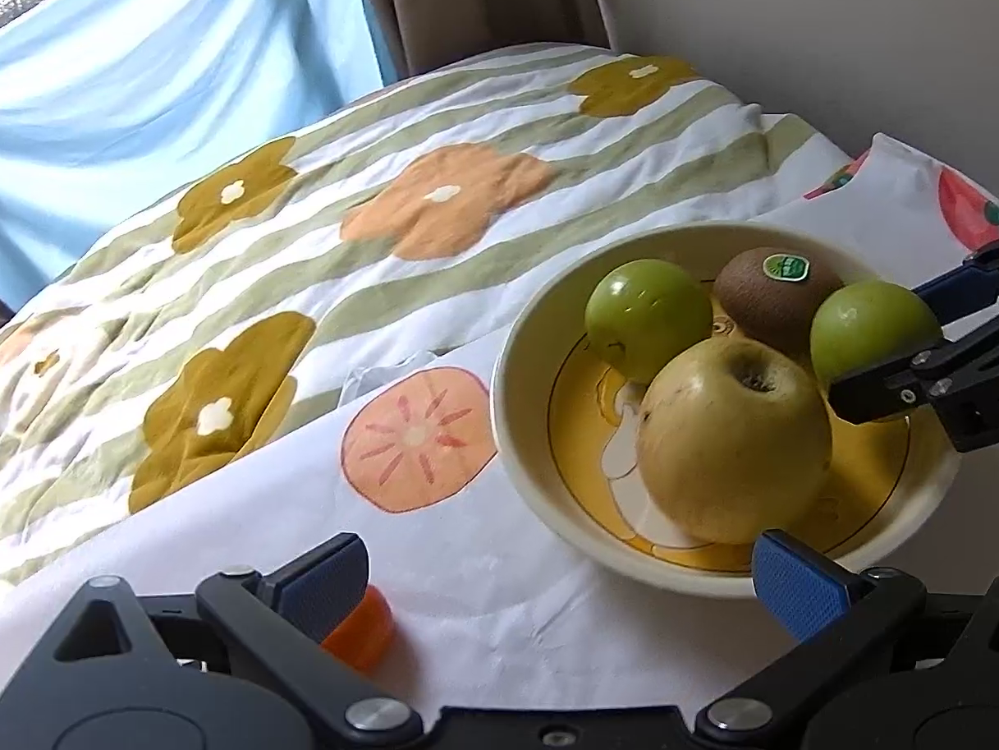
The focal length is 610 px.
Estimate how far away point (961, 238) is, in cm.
30.9
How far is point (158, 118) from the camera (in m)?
1.110
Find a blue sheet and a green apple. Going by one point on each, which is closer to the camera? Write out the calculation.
Blue sheet: pixel (221, 35), depth ≈ 108.0 cm
Green apple: pixel (649, 310), depth ≈ 25.0 cm
Compare the depths: 25.0 < 108.0
Closer to the camera: green apple
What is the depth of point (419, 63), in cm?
124.5
